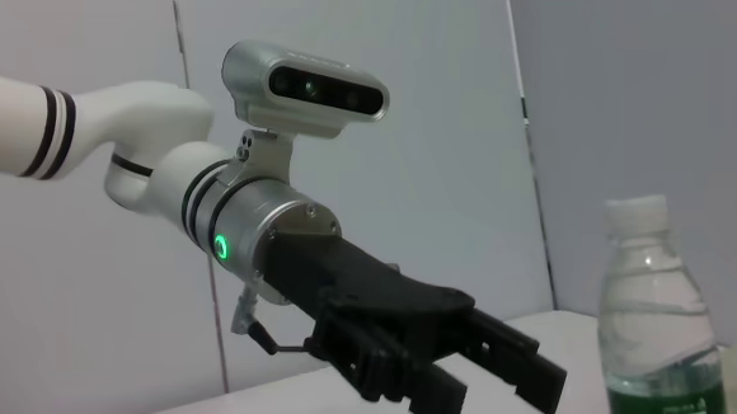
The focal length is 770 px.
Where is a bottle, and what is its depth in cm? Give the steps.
Position in the image: (661, 330)
Edge pixels: (598, 315), (704, 302)
Size in the image = sqrt((704 - 598)^2 + (315 - 302)^2) = 107 px
Actual size ≈ 5.3 cm
Depth = focal length * actual size / size in the image = 770 * 5.3 / 107 = 38.1 cm
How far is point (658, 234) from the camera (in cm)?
39.7
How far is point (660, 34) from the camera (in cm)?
72.3
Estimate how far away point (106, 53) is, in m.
0.794
